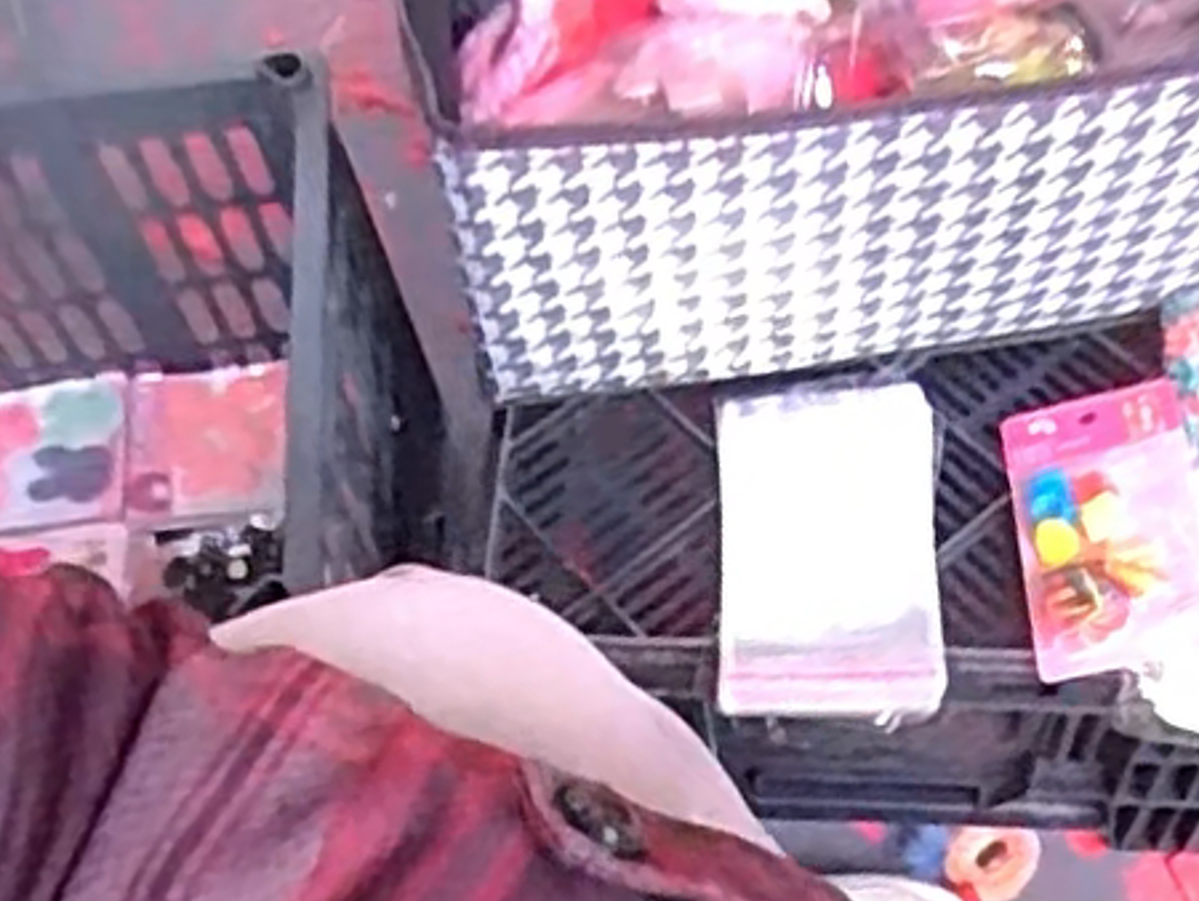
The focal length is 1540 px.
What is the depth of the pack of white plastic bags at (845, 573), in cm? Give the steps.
Opposite edges: (835, 384), (835, 718)
Physical span ≈ 14.9 cm
Apparent span = 718 - 384 = 334 px
Depth = focal length · physical span / apparent span = 1540 · 14.9 / 334 = 68.7 cm
